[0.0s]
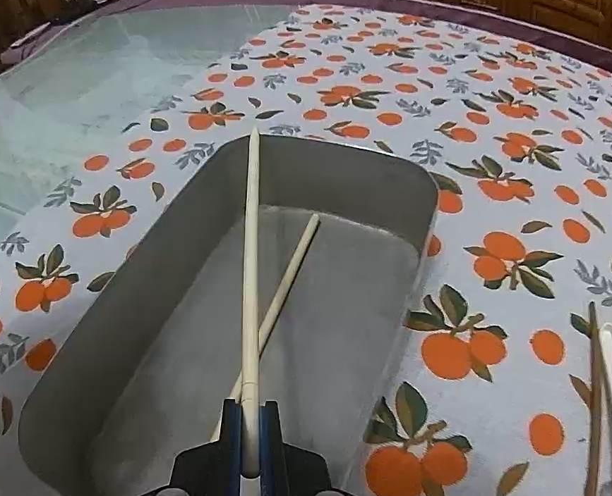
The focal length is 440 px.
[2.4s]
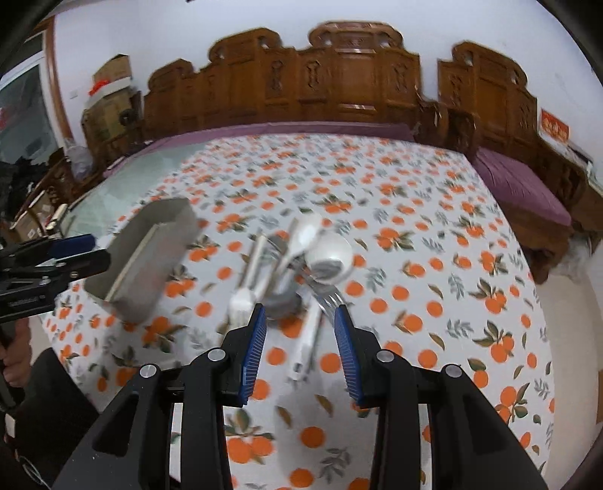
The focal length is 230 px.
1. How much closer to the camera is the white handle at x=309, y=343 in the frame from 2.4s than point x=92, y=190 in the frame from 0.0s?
11 centimetres
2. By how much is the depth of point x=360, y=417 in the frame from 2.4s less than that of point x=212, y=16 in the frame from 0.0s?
47 centimetres
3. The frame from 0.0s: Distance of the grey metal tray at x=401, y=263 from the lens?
24 centimetres
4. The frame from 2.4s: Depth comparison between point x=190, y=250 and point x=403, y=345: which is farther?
Point x=190, y=250
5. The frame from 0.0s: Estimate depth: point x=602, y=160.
31 centimetres
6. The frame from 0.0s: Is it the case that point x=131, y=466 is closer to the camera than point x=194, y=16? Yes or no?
Yes
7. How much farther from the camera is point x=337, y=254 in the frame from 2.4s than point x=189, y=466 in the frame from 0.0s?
19 centimetres
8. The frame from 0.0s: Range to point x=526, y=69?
44 centimetres
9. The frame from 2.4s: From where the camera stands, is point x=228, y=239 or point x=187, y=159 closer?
Point x=228, y=239
